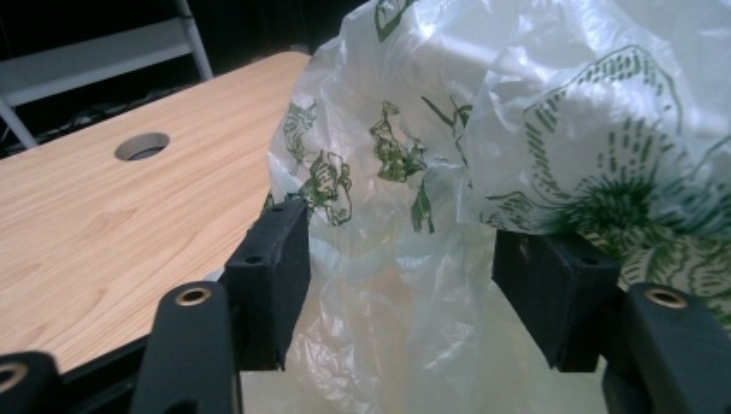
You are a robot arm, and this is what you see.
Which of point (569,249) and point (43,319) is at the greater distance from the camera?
Point (43,319)
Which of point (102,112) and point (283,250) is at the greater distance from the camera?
Point (102,112)
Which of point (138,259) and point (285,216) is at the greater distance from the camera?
Point (138,259)
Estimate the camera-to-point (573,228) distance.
About 7.7 cm
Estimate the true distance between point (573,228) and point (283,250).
About 6.1 cm
